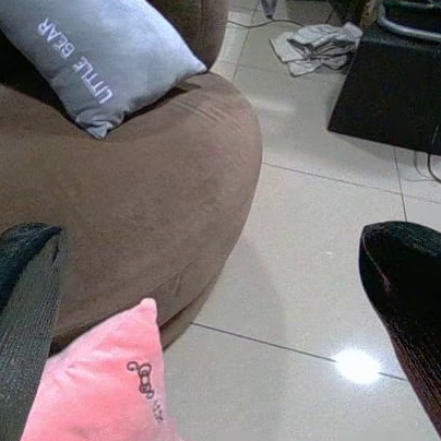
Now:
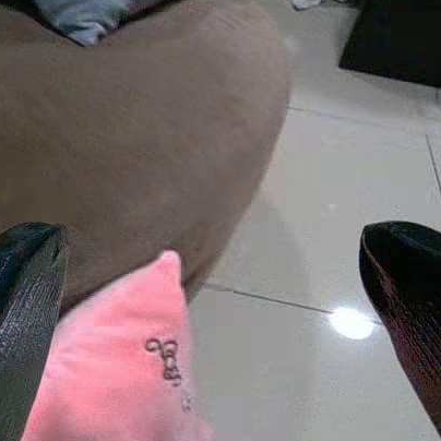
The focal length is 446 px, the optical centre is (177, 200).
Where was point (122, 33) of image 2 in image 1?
[127, 126]
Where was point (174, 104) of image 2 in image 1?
[160, 185]
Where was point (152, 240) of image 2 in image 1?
[137, 290]
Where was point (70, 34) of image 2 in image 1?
[87, 129]
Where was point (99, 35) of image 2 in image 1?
[109, 130]
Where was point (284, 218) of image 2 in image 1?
[267, 267]
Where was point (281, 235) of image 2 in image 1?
[263, 282]
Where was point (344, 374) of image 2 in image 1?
[308, 406]
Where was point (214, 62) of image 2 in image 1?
[195, 150]
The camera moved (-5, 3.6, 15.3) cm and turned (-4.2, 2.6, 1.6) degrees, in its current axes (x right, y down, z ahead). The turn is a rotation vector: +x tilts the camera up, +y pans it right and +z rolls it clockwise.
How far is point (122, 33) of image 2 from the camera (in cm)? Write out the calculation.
Same point in image 1: (127, 126)
Lens distortion: small
With the camera's turn undone = (127, 126) rotated by (4.2, -2.6, -1.6) degrees = (103, 93)
Shift in y = 93 - 33 = 60 px
Pixels from centre = 93 - 200 = -107 px
Depth = (focal length * move down - pixels from centre * move ahead) / shift = (446 * 3.6 - (-107) * 15.3) / 60 = (1605.6 - (-1637.1)) / 60 = 3242.7 / 60 = 54.0 cm
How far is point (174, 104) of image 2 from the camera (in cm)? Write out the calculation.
Same point in image 1: (160, 185)
Lens distortion: small
With the camera's turn undone = (160, 185) rotated by (4.2, -2.6, -1.6) degrees = (139, 153)
Shift in y = 153 - 104 = 49 px
Pixels from centre = 153 - 200 = -47 px
Depth = (focal length * move down - pixels from centre * move ahead) / shift = (446 * 3.6 - (-47) * 15.3) / 49 = (1605.6 - (-719.1)) / 49 = 2324.7 / 49 = 47.4 cm
